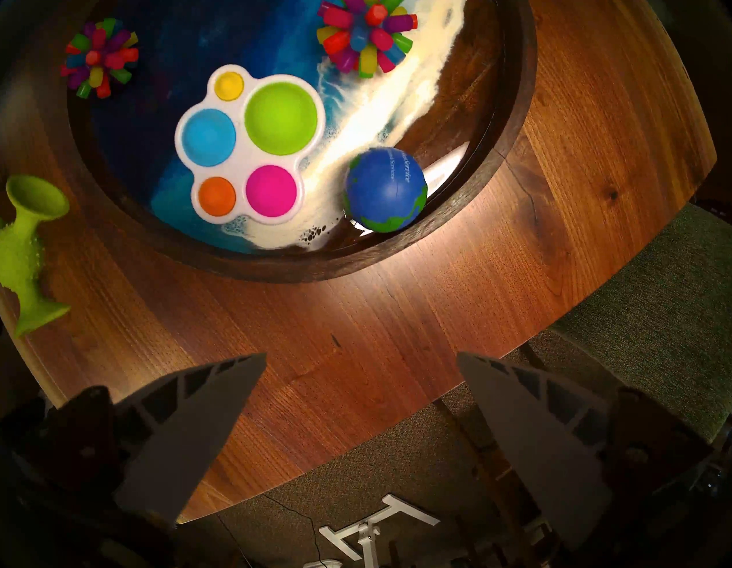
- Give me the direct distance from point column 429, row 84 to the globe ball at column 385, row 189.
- 125mm
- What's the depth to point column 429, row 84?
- 228mm
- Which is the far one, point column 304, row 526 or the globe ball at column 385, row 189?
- point column 304, row 526
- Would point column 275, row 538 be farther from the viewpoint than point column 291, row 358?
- yes
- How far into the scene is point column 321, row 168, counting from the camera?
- 238mm
